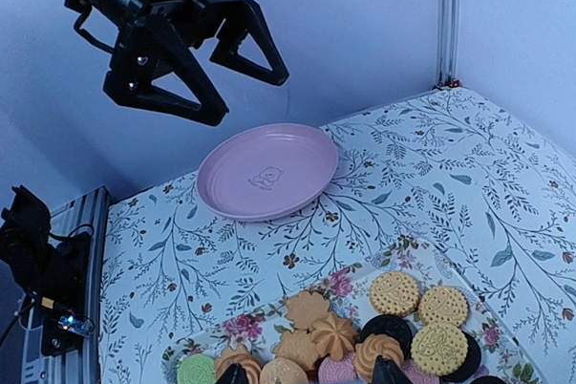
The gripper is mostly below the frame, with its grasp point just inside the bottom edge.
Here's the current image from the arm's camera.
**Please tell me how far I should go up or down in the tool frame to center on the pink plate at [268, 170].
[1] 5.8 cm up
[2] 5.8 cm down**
2

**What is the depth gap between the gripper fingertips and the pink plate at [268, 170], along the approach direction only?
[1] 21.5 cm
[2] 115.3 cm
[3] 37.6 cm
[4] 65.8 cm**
3

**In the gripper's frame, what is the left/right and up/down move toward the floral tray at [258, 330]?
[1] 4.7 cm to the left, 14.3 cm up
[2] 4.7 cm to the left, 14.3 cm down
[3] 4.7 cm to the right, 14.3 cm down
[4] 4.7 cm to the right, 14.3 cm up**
2

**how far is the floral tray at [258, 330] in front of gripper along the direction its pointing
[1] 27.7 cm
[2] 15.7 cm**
2

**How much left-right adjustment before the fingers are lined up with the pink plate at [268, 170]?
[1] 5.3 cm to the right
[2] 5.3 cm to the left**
2

